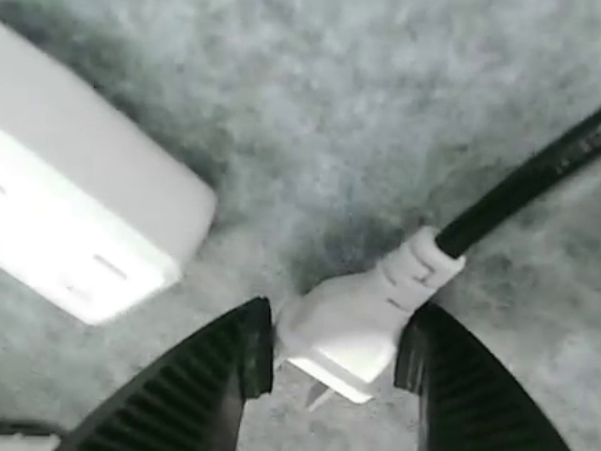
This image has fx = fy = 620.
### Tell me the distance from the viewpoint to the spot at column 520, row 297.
0.113 metres.

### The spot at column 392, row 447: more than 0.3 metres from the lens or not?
No.

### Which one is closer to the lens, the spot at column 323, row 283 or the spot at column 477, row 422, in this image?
The spot at column 477, row 422.

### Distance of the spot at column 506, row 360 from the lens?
0.126 metres.

